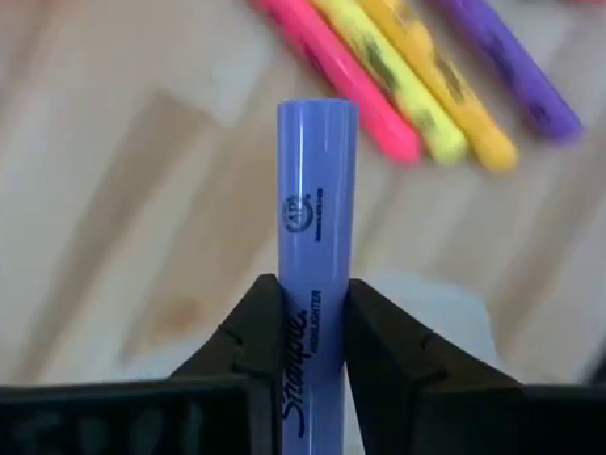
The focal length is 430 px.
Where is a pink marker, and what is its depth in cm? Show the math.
Location: (384, 125)
Edge pixels: (325, 76), (351, 53)
Size in the image = √((351 − 325)² + (76 − 53)²) = 35 px
Actual size ≈ 1.6 cm
Depth = focal length × actual size ÷ size in the image = 430 × 1.6 ÷ 35 = 19.7 cm
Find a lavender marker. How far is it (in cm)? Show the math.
Location: (318, 121)
Edge pixels: (280, 277), (348, 277)
Size in the image = 348 − 280 = 68 px
Actual size ≈ 1.5 cm
Depth = focal length × actual size ÷ size in the image = 430 × 1.5 ÷ 68 = 9.5 cm
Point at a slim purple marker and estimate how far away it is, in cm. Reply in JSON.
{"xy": [535, 96], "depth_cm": 22.0}
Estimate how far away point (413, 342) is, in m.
0.071
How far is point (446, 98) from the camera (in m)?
0.212
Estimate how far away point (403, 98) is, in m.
0.208
